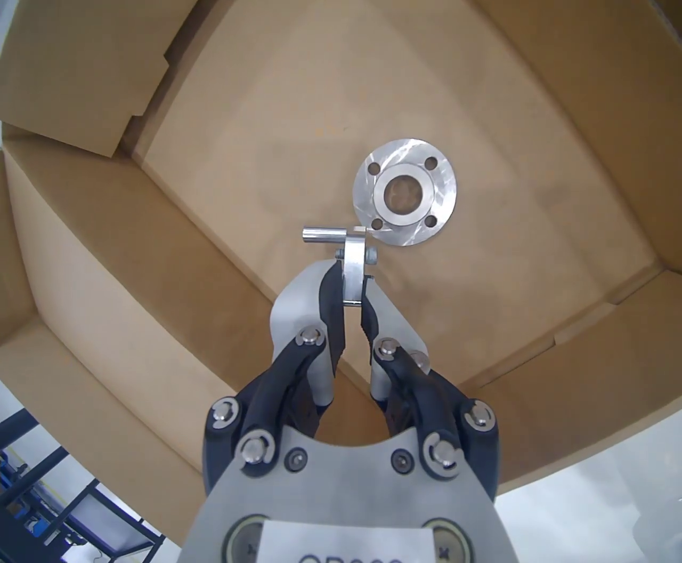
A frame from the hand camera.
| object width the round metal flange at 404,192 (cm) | 5.8 |
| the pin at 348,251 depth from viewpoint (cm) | 12.7 |
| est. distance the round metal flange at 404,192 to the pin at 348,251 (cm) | 5.5 |
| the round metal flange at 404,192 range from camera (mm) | 148 |
